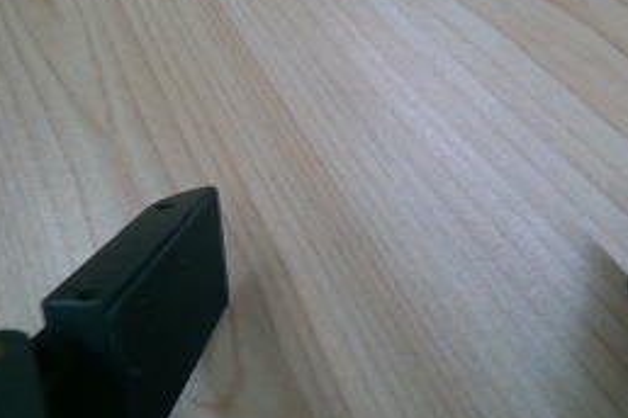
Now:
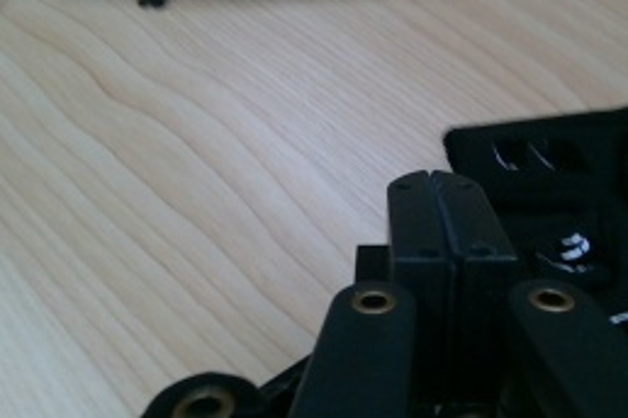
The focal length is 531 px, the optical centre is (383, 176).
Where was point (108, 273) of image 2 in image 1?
[548, 205]
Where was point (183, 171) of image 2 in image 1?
[622, 83]
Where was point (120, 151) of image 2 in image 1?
[529, 45]
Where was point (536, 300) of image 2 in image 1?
on the gripper
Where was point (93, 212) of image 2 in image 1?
[510, 119]
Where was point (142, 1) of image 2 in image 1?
out of view
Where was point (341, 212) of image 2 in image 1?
out of view
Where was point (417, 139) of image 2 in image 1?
out of view
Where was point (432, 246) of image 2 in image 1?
on the gripper
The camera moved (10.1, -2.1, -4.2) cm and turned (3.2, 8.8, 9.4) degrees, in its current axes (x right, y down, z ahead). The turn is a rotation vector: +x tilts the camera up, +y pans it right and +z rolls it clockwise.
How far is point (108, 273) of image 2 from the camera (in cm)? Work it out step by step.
Match in image 1: (548, 205)
Lens distortion: small
Corrected for the turn = (548, 205) rotated by (-3.2, -8.8, -9.4) degrees = (467, 213)
Parallax in x = 467 − 108 = 359 px
Pixels from centre = 467 − 383 = 84 px
Depth = (focal length × move right − pixels from centre × move ahead) ÷ parallax = (531 × 10.1 − 84 × (-4.2)) ÷ 359 = (5363.1 − (-352.8)) ÷ 359 = 5715.9 ÷ 359 = 15.9 cm
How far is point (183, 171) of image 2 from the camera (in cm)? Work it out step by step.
Match in image 1: (622, 83)
Lens distortion: small
Corrected for the turn = (622, 83) rotated by (-3.2, -8.8, -9.4) degrees = (514, 88)
Parallax in x = 514 − 183 = 331 px
Pixels from centre = 514 − 383 = 131 px
Depth = (focal length × move right − pixels from centre × move ahead) ÷ parallax = (531 × 10.1 − 131 × (-4.2)) ÷ 331 = (5363.1 − (-550.2)) ÷ 331 = 5913.3 ÷ 331 = 17.9 cm
